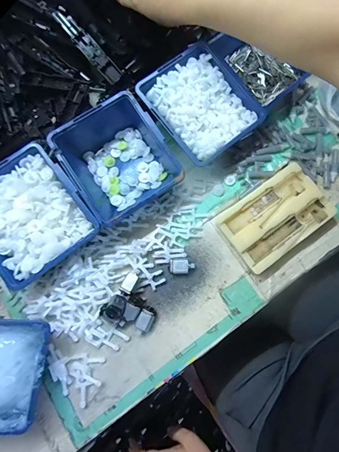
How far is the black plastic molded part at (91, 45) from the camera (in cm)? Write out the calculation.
Opposite edges: (56, 8), (117, 81)
True span ~ 13.5 cm
Span in the image = sqrt((117 - 56)**2 + (81 - 8)**2) = 95 px
Focal length ~ 280 px
Depth = focal length * true span / span in the image = 280 * 13.5 / 95 = 39.8 cm
